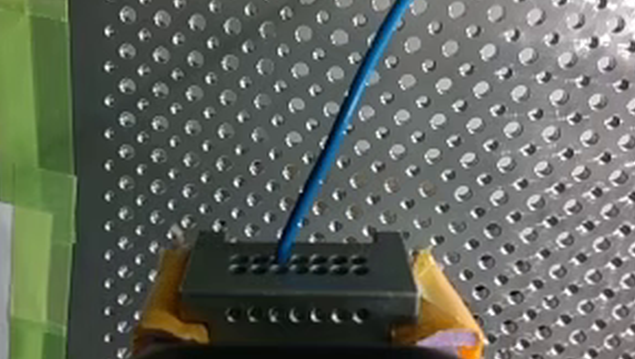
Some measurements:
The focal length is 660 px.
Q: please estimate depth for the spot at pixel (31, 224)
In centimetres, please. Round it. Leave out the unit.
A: 41
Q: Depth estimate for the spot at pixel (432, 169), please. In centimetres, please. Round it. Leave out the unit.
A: 38
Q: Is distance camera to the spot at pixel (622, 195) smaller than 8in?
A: No.
